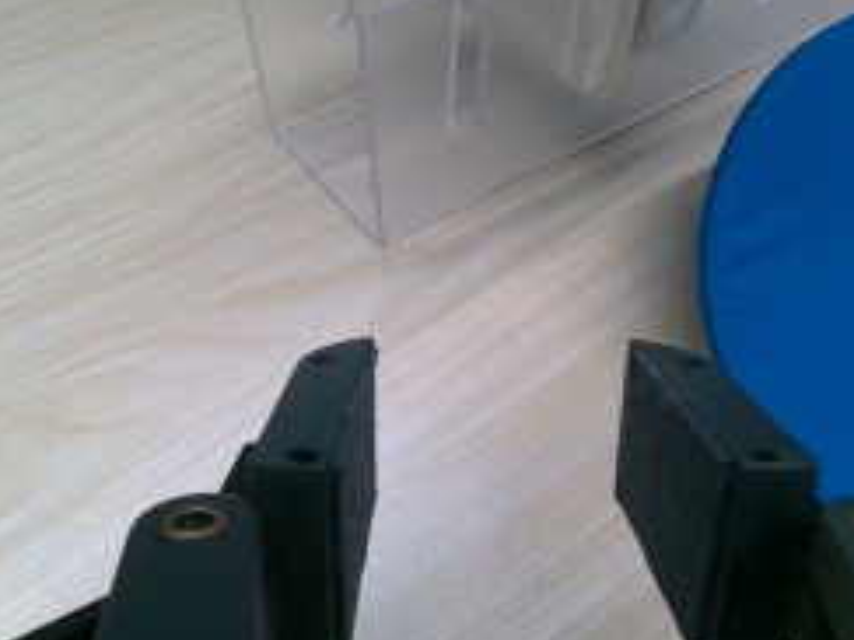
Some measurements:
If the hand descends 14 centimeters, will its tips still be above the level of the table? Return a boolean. false
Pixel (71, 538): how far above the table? ~0.0 centimeters
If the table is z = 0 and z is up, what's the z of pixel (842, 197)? ~2.3 centimeters
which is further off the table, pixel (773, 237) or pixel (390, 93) pixel (390, 93)
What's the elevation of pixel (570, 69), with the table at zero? ~3.4 centimeters
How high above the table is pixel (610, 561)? ~0.0 centimeters
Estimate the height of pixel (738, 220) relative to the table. ~2.3 centimeters
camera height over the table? ~15.0 centimeters
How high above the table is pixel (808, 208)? ~2.2 centimeters
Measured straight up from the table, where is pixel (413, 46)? ~5.7 centimeters
